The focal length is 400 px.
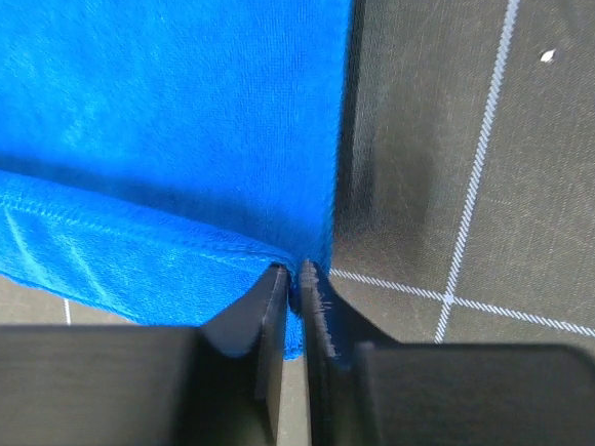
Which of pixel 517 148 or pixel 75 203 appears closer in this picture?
pixel 517 148

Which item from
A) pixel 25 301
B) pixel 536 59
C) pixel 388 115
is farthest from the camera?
pixel 25 301

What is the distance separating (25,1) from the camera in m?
0.190

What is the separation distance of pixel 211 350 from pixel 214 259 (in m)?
0.140

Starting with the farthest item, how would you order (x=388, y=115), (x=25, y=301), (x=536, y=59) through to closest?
(x=25, y=301), (x=388, y=115), (x=536, y=59)

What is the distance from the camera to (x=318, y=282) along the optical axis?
11.8 centimetres

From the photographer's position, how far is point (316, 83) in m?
0.150

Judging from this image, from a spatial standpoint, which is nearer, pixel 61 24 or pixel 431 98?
pixel 431 98

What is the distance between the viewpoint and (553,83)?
126mm

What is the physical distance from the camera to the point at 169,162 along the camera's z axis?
0.598 ft

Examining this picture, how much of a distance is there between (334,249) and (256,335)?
0.093m

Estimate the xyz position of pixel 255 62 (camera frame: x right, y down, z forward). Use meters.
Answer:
(-0.016, -0.063, 0.157)

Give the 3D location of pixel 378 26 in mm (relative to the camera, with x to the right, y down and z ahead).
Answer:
(28, -70, 141)

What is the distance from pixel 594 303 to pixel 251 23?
160mm

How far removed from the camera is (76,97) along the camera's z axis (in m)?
0.193

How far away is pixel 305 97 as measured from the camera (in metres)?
0.153

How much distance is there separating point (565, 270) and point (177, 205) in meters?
0.158

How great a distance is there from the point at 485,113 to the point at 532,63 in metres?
0.020

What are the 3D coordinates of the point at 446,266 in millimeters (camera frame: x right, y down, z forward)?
(57, 17, 153)

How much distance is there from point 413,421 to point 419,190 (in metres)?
0.127

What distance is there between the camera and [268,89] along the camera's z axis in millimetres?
158

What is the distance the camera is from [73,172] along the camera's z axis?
20.4 centimetres
